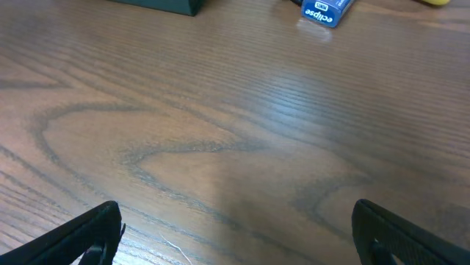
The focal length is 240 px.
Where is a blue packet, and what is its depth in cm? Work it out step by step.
Position in the image: (324, 11)
Endpoints: (302, 13), (344, 13)
Apparent size = 344 - 302 = 42 px
Real size ≈ 4.1 cm
Depth = focal length × real size / apparent size = 240 × 4.1 / 42 = 23.4 cm
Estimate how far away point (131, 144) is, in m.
0.197
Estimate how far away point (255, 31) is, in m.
0.246
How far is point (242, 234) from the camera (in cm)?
16.5
